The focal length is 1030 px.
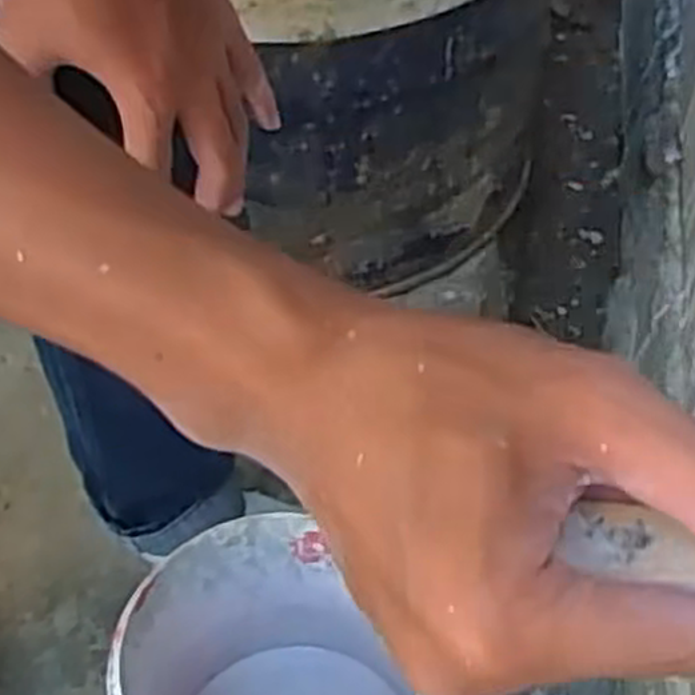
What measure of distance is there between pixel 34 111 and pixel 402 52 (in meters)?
0.645

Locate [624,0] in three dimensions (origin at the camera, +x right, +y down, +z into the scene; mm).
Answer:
(423, -525, 1571)

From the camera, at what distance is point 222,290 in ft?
0.735

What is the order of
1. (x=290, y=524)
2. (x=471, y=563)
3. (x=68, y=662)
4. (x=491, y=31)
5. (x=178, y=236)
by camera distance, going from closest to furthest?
(x=471, y=563)
(x=178, y=236)
(x=290, y=524)
(x=68, y=662)
(x=491, y=31)

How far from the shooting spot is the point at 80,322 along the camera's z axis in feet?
0.771

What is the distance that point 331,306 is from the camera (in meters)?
0.226

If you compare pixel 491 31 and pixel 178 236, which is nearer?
pixel 178 236

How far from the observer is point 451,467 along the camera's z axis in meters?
0.202

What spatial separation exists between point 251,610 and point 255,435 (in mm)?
516

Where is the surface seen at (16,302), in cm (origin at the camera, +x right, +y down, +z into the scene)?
(-7.3, -1.0, 23.7)

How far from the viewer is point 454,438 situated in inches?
8.01

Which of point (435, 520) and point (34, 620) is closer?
point (435, 520)

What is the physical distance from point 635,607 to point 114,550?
699 millimetres

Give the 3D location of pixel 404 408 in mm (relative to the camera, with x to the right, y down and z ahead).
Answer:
(12, 13, 210)

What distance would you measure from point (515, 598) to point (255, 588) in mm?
526

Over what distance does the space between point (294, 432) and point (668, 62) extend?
1.111m

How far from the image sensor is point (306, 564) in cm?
68.1

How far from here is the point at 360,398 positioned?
216mm

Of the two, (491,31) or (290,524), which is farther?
(491,31)

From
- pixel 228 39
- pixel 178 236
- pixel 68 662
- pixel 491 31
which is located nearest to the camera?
pixel 178 236

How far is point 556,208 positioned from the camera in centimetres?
129.0

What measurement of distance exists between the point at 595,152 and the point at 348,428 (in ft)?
4.072

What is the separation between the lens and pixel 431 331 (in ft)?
0.721
